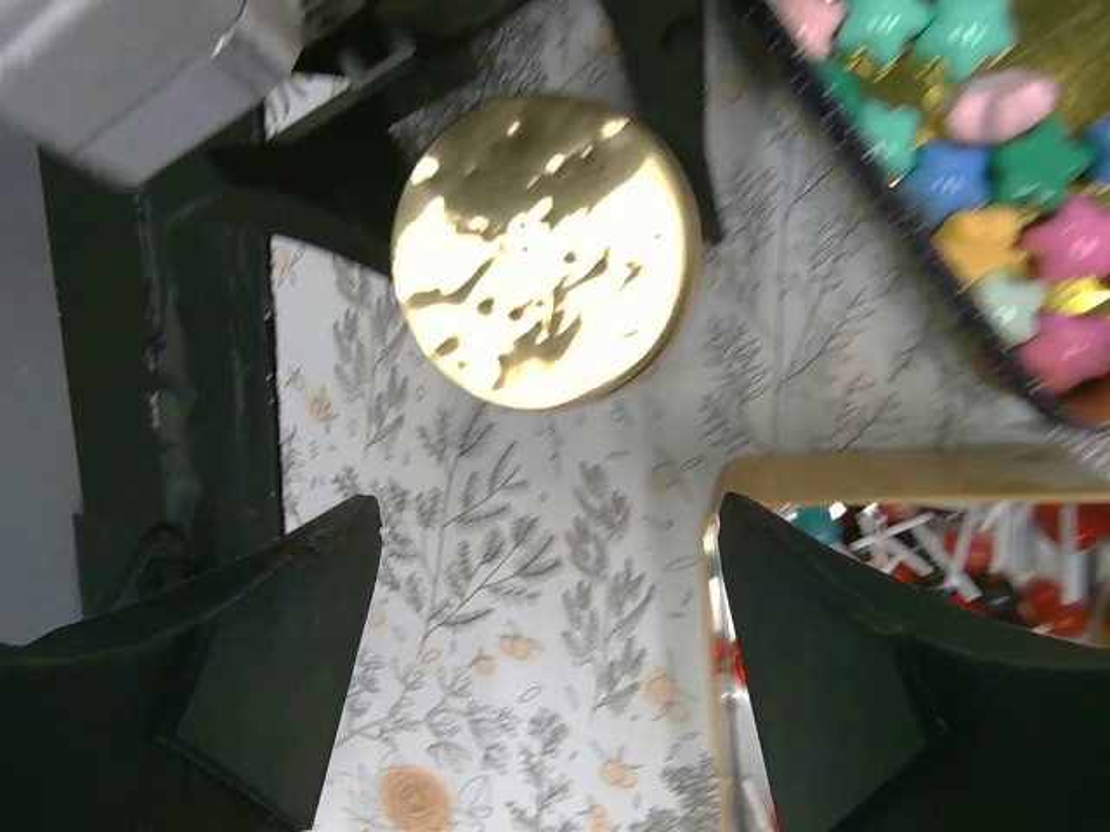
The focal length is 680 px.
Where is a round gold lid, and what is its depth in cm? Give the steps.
Location: (548, 234)
Opposite edges: (546, 96), (546, 408)
Size in the image = 408 - 96 = 312 px
Actual size ≈ 7.9 cm
Depth = focal length × actual size / size in the image = 680 × 7.9 / 312 = 17.2 cm
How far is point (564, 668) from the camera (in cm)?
28.2
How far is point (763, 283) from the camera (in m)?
0.226
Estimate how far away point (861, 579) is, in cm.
9.6
